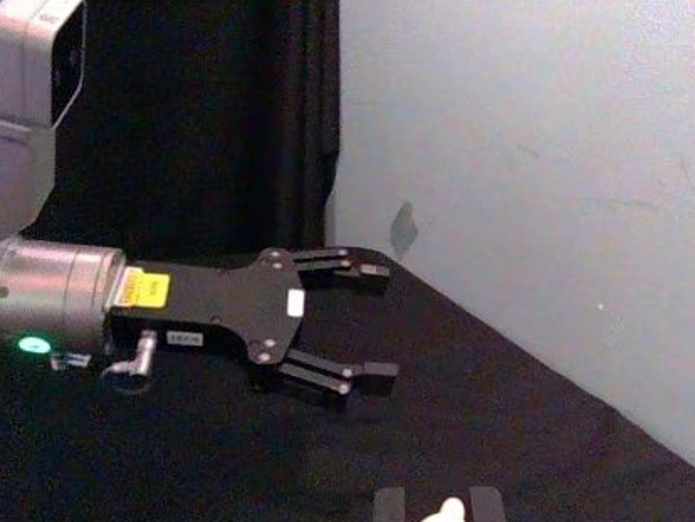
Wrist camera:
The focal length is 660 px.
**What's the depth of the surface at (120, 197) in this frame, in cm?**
Approximately 92.3 centimeters

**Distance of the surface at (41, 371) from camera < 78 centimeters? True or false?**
True

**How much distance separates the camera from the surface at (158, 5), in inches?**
Approximately 34.6 inches

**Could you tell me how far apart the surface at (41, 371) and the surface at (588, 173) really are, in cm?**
Approximately 46.7 centimeters

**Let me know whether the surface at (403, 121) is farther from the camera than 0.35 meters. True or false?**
True

